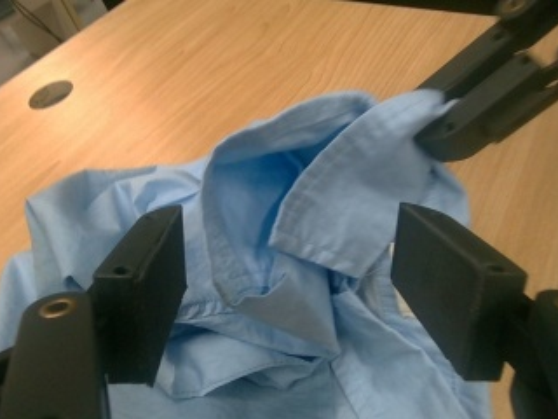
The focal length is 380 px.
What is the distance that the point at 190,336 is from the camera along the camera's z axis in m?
0.171

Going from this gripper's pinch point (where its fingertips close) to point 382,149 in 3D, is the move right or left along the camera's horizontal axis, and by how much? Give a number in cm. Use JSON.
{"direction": "right", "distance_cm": 2.9}

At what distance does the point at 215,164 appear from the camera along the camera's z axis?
0.108 metres

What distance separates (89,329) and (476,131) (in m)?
0.122

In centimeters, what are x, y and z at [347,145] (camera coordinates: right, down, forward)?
(2.0, -1.9, 11.2)

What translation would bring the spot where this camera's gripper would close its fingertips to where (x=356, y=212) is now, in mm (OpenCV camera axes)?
(25, -6, 20)

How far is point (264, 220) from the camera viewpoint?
0.455 ft

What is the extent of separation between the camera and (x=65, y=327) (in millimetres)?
58

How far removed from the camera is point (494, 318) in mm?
71

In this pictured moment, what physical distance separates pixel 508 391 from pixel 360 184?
12.8cm

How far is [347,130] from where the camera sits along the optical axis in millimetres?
110

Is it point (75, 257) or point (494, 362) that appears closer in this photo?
point (494, 362)

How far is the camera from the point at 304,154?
0.426 ft

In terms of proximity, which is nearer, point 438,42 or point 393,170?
point 393,170

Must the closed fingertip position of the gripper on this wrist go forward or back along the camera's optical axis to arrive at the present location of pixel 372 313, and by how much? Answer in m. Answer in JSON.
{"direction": "forward", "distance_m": 0.072}

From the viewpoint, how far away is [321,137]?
0.120 meters

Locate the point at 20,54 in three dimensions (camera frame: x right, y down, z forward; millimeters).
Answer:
(-1260, -752, 1727)

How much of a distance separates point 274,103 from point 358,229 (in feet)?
0.688

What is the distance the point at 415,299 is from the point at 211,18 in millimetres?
436

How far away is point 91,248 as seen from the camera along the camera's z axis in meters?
0.181

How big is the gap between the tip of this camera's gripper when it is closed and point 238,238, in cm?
2.4

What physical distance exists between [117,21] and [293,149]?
1.518ft

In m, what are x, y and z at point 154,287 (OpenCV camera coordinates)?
(-0.026, 0.016, 0.076)

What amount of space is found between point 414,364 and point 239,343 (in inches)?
2.99

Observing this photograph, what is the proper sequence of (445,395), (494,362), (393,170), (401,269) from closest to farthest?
(494,362) < (401,269) < (393,170) < (445,395)

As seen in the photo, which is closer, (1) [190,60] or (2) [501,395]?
(2) [501,395]

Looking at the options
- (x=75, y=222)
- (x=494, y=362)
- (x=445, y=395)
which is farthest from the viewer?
(x=75, y=222)
